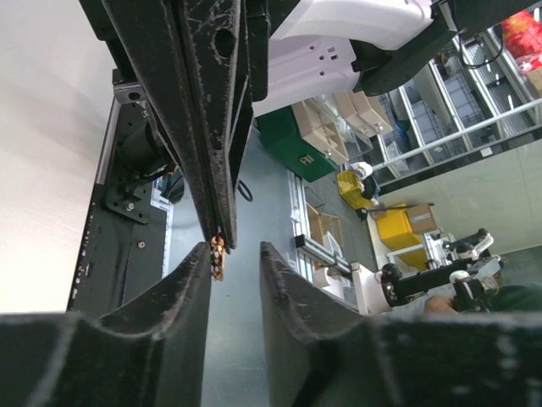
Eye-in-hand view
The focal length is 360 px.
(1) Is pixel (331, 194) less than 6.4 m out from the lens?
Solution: yes
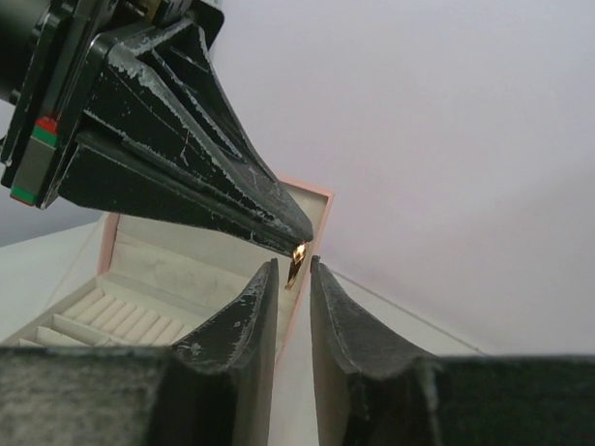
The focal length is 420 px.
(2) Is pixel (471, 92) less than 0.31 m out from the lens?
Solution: no
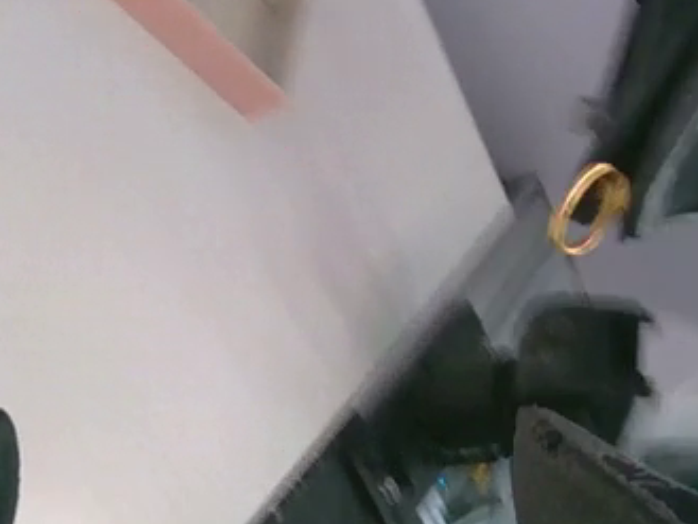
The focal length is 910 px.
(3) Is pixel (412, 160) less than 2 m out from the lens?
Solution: yes
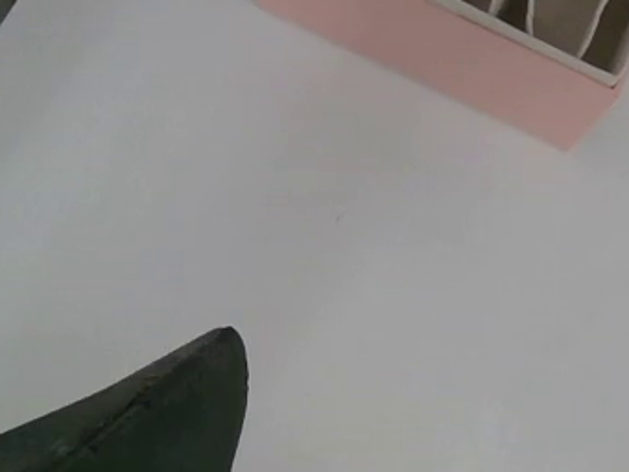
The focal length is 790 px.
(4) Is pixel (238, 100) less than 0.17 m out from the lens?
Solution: no
